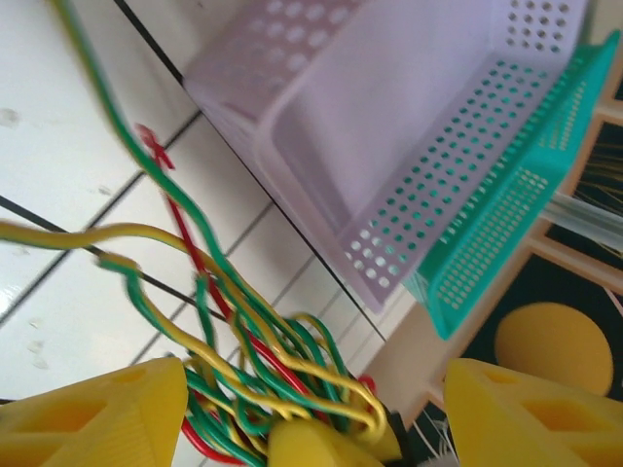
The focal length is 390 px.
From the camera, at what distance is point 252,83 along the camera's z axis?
0.542 feet

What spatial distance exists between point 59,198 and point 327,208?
0.220 meters

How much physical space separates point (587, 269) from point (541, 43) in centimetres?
49.1

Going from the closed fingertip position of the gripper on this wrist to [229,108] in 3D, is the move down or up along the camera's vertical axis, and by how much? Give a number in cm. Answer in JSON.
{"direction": "up", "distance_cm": 8.9}

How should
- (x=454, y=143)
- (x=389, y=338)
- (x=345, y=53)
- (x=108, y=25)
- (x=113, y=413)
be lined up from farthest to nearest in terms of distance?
(x=389, y=338) → (x=454, y=143) → (x=345, y=53) → (x=108, y=25) → (x=113, y=413)

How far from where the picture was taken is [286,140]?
278mm

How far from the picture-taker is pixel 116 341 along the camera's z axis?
256mm

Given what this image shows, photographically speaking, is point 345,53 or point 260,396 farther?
point 345,53

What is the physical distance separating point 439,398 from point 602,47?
0.575m

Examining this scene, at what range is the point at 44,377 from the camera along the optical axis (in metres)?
0.229

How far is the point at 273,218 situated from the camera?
0.310 metres

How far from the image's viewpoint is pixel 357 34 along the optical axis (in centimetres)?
27.5

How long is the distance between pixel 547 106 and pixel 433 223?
0.170 metres

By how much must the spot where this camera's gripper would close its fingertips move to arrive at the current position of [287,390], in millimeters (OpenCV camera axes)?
(-8, 10, 15)

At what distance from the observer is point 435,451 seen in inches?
25.80

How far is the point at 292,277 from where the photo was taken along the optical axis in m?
0.374

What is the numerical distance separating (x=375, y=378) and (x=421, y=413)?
0.101 metres

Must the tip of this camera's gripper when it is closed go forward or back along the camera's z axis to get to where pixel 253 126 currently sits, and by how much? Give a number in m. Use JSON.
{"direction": "forward", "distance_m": 0.056}

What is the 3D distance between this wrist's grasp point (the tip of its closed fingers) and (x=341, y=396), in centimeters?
3.8

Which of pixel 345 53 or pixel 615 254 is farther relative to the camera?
pixel 615 254

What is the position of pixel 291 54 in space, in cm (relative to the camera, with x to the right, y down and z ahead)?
(-0.8, -7.7, 16.4)

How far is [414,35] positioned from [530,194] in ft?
1.262

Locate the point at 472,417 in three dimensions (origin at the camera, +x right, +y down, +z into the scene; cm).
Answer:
(3.4, 3.8, 8.0)

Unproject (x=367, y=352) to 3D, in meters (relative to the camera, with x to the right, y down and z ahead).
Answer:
(0.100, 0.201, 0.662)

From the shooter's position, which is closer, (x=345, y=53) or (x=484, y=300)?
(x=345, y=53)

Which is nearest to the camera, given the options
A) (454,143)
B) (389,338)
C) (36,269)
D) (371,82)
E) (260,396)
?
(260,396)

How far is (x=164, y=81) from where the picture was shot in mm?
196
